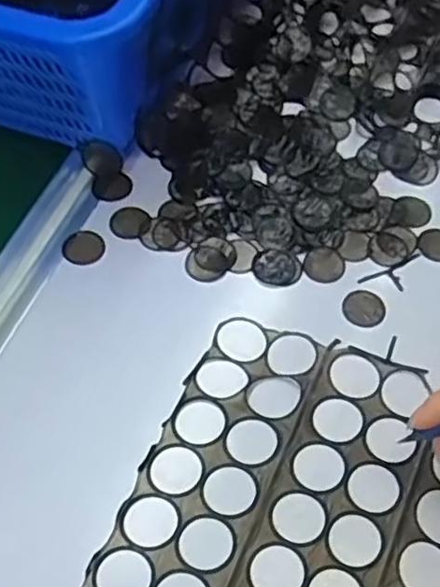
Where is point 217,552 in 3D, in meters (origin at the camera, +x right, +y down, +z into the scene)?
(-0.002, 0.139, 0.332)

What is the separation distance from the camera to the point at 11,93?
472 millimetres

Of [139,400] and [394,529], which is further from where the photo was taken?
[139,400]

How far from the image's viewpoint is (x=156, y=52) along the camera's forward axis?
0.461m

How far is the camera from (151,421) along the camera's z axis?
1.249 ft

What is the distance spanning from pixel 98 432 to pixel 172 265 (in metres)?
0.128

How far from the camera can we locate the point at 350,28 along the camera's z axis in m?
0.572

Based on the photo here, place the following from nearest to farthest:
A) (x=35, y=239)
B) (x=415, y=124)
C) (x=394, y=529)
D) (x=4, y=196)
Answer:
1. (x=394, y=529)
2. (x=35, y=239)
3. (x=415, y=124)
4. (x=4, y=196)

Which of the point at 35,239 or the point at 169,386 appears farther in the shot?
the point at 35,239

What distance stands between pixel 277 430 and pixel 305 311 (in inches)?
3.40

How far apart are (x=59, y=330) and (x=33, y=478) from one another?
9.4 centimetres

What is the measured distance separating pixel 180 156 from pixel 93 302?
0.136 meters

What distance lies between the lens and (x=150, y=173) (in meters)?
0.497

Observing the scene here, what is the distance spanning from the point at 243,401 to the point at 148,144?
0.703 ft

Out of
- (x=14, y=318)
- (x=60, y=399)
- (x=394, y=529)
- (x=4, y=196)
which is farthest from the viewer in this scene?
(x=4, y=196)

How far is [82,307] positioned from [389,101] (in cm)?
28.3

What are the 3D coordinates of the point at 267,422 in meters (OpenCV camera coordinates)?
(0.028, 0.077, 0.378)

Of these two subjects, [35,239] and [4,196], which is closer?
[35,239]

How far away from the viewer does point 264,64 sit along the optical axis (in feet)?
1.842

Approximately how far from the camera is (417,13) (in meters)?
0.595

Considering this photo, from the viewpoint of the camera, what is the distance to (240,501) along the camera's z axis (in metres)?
0.349

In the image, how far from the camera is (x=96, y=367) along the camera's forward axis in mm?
396

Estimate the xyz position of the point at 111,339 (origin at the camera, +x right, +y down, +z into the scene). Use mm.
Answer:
(-66, 30, 409)
